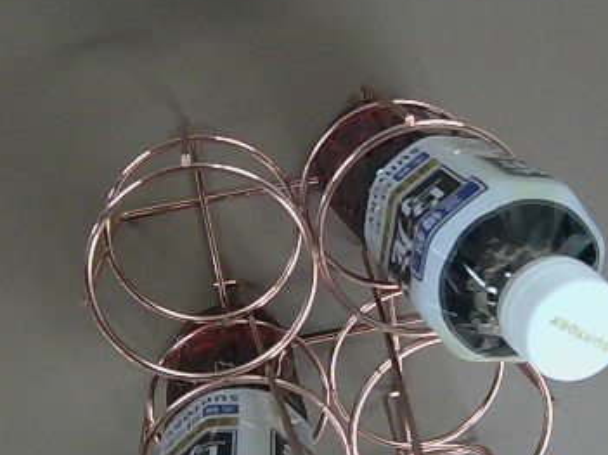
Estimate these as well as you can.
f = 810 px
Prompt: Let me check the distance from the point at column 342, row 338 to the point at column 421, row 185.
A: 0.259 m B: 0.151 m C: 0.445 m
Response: B

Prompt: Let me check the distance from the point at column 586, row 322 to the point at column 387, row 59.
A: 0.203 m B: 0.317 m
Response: A

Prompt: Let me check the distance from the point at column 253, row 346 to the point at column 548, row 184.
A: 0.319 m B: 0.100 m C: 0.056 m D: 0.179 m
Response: D

